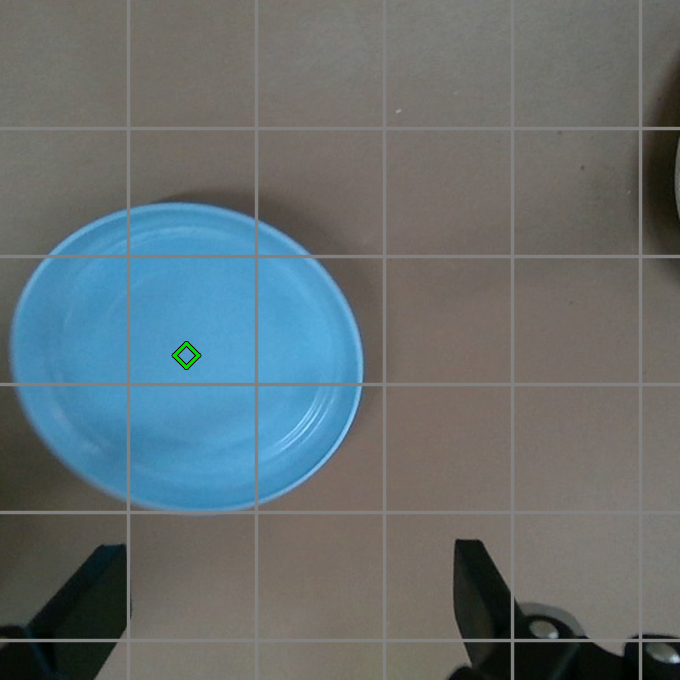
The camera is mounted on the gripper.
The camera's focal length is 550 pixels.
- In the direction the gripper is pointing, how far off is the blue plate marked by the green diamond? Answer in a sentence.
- To be level with the blue plate marked by the green diamond, the gripper must still advance 169 mm.
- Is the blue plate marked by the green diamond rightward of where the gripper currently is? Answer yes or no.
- no
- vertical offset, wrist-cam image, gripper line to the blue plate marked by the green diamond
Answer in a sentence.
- In the tool frame, the blue plate marked by the green diamond's up/down displacement from the approach line is 42 mm up.
